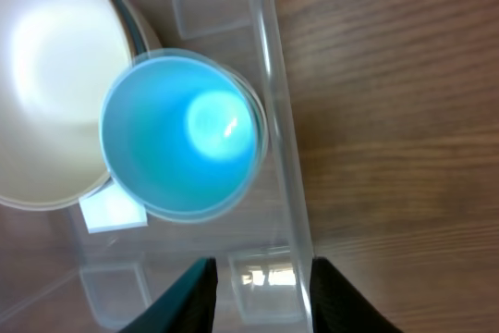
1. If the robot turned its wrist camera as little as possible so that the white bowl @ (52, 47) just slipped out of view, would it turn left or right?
right
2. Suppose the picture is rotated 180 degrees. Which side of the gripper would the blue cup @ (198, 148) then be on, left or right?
right
